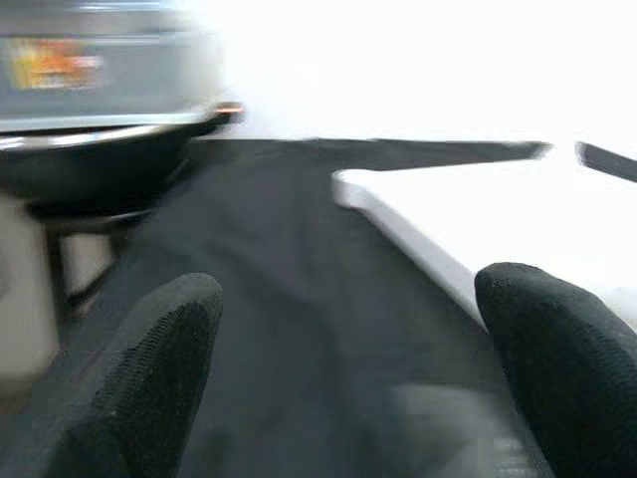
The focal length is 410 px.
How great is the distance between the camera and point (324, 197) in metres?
0.513

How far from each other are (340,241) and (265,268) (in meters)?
0.082

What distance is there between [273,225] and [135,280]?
5.87 inches

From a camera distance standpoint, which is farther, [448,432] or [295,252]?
[295,252]

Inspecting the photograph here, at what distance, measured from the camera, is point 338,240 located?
15.87 inches

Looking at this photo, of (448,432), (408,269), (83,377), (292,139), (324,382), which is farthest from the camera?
(292,139)

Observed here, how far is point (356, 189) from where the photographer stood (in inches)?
18.66

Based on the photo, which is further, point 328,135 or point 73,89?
point 328,135

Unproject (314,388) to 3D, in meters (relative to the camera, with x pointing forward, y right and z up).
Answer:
(0.239, -0.006, -0.091)

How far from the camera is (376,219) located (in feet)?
1.448

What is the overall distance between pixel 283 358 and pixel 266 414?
4.3 cm

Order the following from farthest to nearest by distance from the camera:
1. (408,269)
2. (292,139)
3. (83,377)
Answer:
1. (292,139)
2. (408,269)
3. (83,377)

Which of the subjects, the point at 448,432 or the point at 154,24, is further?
the point at 154,24

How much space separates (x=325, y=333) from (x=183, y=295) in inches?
8.13

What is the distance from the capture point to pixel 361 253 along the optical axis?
0.378m

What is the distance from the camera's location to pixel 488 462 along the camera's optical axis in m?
0.190

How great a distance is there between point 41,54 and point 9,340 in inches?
21.54

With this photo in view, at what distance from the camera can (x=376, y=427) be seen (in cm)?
20.9

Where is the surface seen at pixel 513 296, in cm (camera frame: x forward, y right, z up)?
(8.6, 4.0, -1.3)

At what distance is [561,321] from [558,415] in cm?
1.7

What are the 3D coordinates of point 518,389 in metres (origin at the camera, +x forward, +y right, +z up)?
(0.085, 0.041, -0.033)

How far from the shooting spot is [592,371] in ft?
0.209

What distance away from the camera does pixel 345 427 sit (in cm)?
21.2
